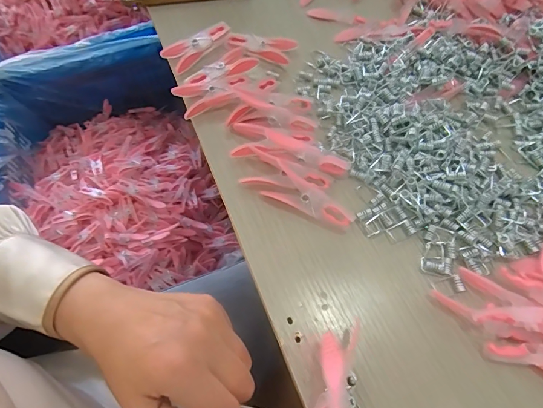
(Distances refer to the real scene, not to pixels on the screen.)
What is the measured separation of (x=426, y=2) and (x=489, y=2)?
0.071 m

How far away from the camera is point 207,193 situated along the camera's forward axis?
809 mm

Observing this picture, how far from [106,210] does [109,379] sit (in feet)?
1.826

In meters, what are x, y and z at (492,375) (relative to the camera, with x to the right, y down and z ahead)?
(0.157, 0.122, 0.254)

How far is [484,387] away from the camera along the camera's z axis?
0.829 ft

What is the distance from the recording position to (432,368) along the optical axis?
26.1cm

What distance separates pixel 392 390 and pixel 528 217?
0.185m

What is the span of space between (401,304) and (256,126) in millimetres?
196

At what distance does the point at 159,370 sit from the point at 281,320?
0.094 meters

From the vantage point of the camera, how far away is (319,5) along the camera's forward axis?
0.436 meters

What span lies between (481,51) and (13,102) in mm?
954

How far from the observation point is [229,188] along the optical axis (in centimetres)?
32.2

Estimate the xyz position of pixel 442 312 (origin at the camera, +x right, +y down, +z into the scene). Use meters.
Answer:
(0.130, 0.083, 0.273)

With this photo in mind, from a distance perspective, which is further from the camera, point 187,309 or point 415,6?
point 415,6

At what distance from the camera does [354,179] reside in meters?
0.323

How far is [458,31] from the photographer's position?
1.292ft

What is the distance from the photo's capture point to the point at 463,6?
412mm

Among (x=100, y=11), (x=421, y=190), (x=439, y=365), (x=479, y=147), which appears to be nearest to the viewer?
(x=439, y=365)

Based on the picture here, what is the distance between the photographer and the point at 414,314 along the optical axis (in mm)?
274

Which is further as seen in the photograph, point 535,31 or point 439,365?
point 535,31

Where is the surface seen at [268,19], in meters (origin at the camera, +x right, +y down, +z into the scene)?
(-0.003, -0.232, 0.448)

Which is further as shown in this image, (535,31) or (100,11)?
(100,11)

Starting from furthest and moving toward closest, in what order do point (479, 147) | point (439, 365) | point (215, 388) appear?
1. point (479, 147)
2. point (439, 365)
3. point (215, 388)
